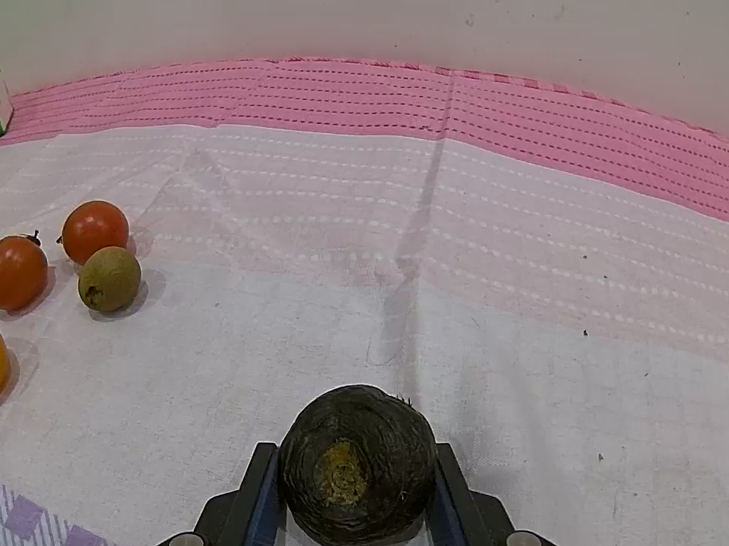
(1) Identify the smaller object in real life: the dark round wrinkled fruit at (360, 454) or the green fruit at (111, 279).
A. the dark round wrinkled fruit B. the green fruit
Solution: B
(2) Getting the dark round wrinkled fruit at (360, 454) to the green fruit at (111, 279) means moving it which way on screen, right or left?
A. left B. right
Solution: A
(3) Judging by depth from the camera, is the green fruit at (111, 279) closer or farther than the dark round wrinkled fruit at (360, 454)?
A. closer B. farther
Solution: B
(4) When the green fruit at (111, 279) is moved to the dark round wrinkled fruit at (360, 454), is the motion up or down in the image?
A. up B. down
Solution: B
